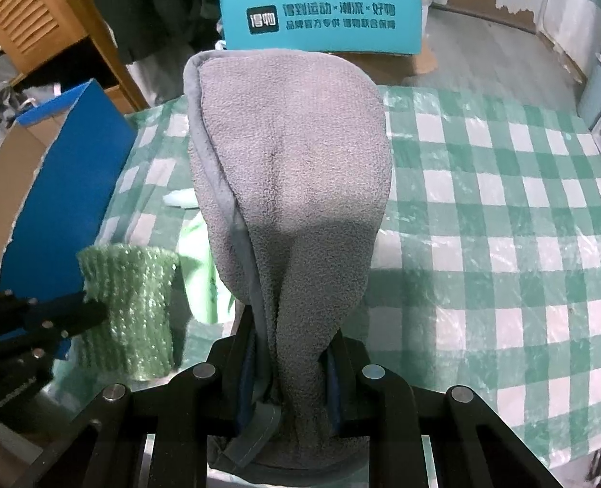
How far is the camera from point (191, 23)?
1.501 ft

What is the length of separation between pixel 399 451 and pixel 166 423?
0.173 feet

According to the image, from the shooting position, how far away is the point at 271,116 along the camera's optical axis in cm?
10.0

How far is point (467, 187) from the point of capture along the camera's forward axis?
26.0cm

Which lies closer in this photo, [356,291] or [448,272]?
[356,291]

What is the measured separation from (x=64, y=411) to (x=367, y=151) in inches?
14.33

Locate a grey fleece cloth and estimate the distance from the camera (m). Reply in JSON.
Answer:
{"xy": [292, 181], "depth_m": 0.098}

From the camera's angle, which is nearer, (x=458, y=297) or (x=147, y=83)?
(x=458, y=297)

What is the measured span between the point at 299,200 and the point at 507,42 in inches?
63.15

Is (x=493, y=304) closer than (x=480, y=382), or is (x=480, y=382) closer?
(x=480, y=382)

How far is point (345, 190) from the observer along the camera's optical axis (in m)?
0.096

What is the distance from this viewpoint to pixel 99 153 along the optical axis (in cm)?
28.0

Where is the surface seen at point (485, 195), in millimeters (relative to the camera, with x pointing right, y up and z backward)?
(186, 48, -254)

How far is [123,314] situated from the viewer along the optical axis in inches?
7.03

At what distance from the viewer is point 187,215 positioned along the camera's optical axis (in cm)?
27.8

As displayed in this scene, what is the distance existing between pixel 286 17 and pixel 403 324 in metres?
0.486

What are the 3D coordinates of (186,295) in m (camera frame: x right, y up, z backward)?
(-0.101, -0.046, -0.248)

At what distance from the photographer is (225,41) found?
0.428m
